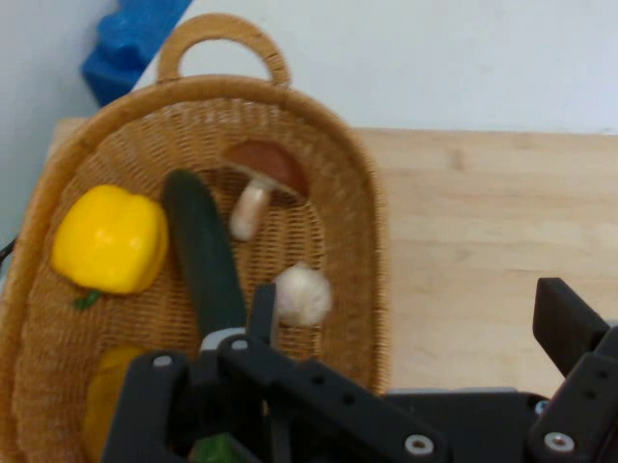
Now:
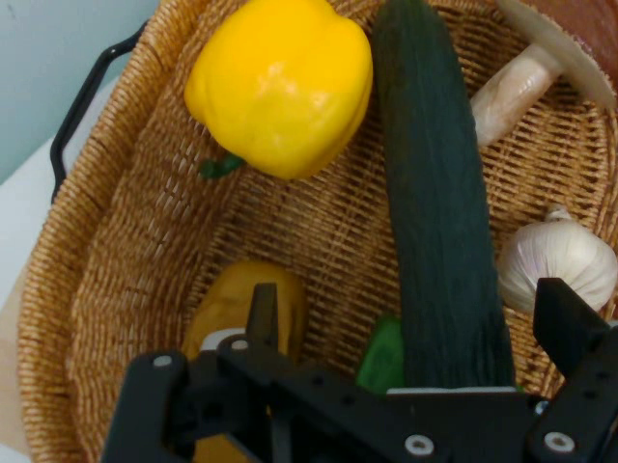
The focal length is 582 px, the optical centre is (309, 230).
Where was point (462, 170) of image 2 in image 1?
[216, 255]
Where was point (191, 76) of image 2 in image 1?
[53, 252]
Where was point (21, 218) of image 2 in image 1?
out of view
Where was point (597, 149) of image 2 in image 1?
[315, 222]
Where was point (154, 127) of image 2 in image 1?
[38, 288]
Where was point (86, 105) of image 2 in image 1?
out of view
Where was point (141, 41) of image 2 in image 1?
[18, 242]
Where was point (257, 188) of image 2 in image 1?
[117, 307]
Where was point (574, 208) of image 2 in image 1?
[311, 260]
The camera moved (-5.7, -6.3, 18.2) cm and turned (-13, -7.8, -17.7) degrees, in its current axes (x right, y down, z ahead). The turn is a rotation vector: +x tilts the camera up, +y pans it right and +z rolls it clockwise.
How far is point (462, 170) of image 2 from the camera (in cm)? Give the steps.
In image 1: (216, 255)
Lens distortion: small
Without the rotation = (216, 255) rotated by (13, 7.8, 17.7) degrees = (311, 106)
Shift in x = 311 − 462 = -151 px
Pixels from centre = 311 − 309 = 2 px
Depth = (focal length × move right − pixels from centre × move ahead) ÷ shift = (582 × (-5.7) − 2 × 18.2) ÷ (-151) = (-3317.4 − 36.4) ÷ (-151) = -3353.8 ÷ (-151) = 22.2 cm
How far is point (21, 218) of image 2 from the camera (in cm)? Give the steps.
In image 1: out of view, so can't triangulate
Estimated depth ≈ 31.7 cm
